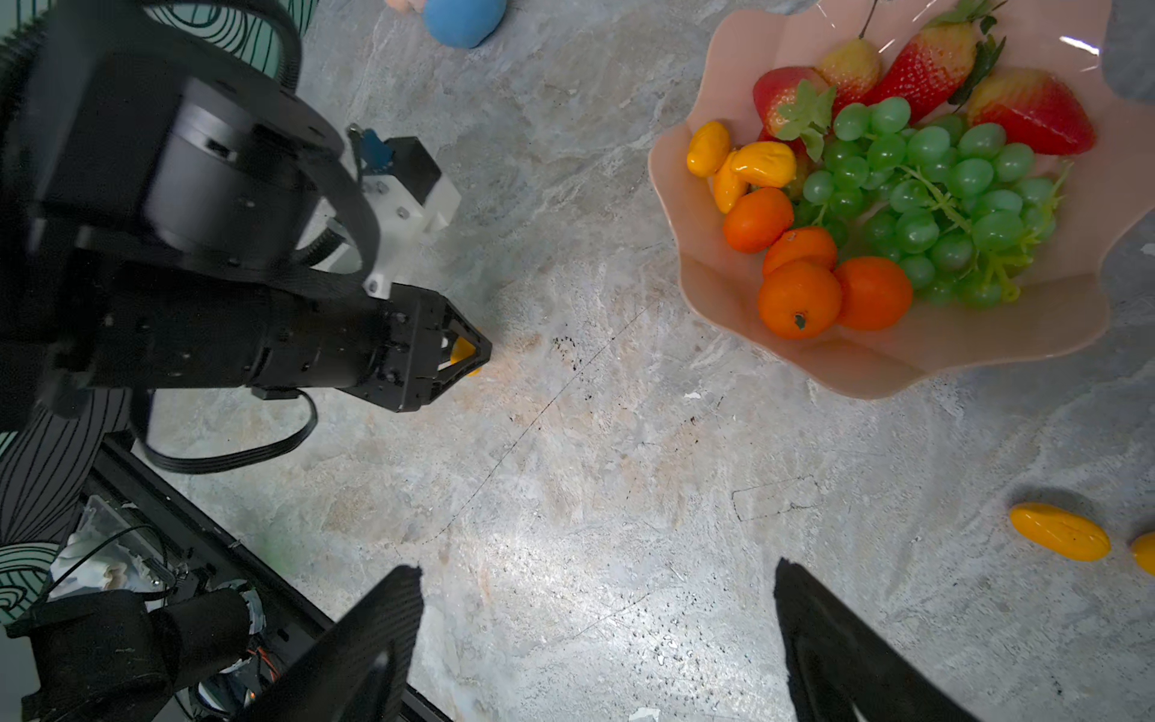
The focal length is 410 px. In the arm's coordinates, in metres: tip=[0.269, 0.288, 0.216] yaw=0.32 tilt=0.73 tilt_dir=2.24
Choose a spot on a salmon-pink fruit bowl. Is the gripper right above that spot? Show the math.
Salmon-pink fruit bowl: at (876, 375)
Going straight down, the gripper lands at: (676, 492)
Error right in the picture ≈ 0.113 m
Error up in the picture ≈ 0.064 m
Picture right, in the arm's axes = (cos(yaw), sin(yaw)) = (cos(0.32), sin(0.32)) = (0.949, 0.315)
Picture up, in the arm's axes = (-sin(yaw), cos(yaw)) = (-0.315, 0.949)
Move = error right × picture right + error up × picture up = 0.113 × (0.949, 0.315) + 0.064 × (-0.315, 0.949) = (0.087, 0.096) m
Goal = tip + move = (0.269, 0.288) + (0.087, 0.096) = (0.356, 0.384) m
Length of the move = √(0.087² + 0.096²) = 0.130 m
Lined up (within 0.02 m)? 0.130 ≥ 0.02, so no
